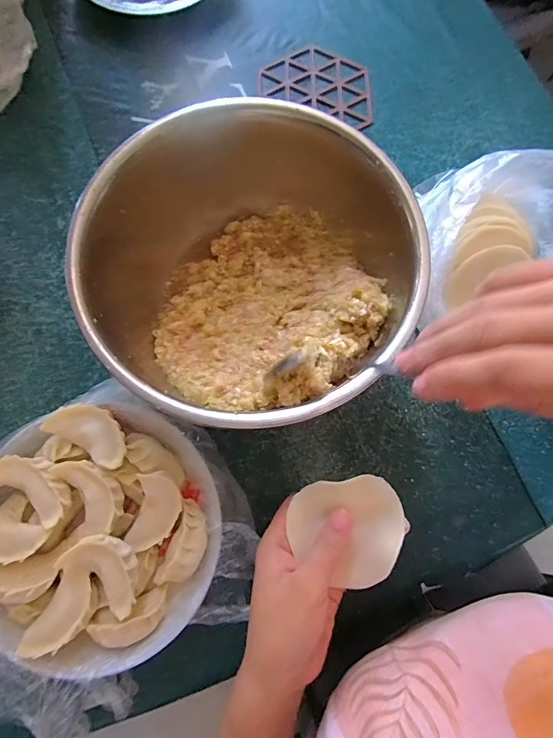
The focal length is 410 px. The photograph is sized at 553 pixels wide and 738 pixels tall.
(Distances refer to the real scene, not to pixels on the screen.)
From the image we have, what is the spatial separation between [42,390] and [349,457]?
11.34 inches

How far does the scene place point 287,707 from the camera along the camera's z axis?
9.99 inches

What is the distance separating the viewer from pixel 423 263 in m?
0.296

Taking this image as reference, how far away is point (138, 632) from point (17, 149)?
0.485m

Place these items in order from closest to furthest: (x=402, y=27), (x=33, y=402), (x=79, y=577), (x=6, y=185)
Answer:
1. (x=79, y=577)
2. (x=33, y=402)
3. (x=6, y=185)
4. (x=402, y=27)

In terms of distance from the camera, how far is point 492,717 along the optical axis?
0.213 metres

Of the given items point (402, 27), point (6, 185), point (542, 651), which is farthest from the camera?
point (402, 27)

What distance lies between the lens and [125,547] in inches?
11.91

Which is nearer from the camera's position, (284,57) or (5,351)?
(5,351)

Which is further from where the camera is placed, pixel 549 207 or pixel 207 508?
pixel 549 207

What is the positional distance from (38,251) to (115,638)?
35.4cm

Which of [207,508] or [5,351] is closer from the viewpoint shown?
[207,508]

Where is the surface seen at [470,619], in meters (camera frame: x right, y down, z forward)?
(0.122, 0.157, 0.258)

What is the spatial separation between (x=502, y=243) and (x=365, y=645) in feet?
1.420

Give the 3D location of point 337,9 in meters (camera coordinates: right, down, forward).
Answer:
(0.073, -0.429, 0.489)

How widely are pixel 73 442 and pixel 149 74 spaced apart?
41.0cm

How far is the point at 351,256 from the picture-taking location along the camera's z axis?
0.384 metres

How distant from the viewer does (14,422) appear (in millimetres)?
372

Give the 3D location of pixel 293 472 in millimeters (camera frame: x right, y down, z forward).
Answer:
(15, 92, 363)

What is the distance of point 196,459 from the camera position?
328mm

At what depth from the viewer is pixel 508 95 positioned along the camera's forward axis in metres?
0.460

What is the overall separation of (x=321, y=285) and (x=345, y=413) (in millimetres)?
118

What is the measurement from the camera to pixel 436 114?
45.6cm
